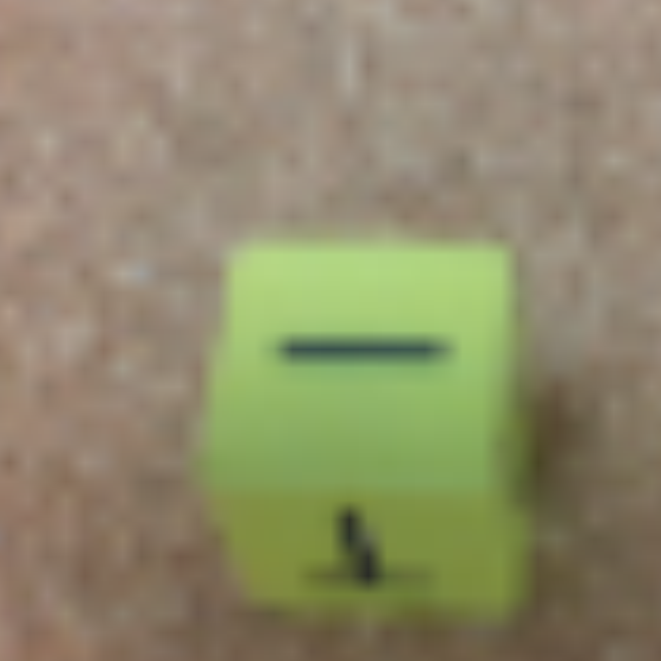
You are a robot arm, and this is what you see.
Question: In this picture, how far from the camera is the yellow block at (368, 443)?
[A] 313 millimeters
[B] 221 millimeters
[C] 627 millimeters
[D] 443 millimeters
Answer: B

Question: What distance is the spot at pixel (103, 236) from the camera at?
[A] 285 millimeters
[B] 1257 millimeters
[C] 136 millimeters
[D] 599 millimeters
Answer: A

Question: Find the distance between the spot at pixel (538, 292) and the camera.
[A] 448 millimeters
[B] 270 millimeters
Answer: B

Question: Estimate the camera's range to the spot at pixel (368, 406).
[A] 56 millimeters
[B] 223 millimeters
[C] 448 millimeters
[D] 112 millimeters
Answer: B

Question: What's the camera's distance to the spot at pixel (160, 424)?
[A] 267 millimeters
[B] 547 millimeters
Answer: A

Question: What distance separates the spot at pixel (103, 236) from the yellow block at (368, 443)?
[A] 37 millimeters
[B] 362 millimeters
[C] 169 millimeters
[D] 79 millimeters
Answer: D

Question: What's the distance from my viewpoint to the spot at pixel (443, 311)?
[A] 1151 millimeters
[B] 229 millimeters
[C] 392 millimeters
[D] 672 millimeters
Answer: B

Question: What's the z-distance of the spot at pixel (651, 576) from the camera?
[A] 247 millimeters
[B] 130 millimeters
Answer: A

